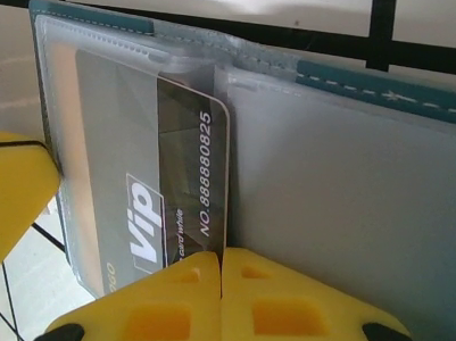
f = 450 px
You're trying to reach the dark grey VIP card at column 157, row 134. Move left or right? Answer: left
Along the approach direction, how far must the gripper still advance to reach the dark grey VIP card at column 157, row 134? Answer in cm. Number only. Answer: 1.6
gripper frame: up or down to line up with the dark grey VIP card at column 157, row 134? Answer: up
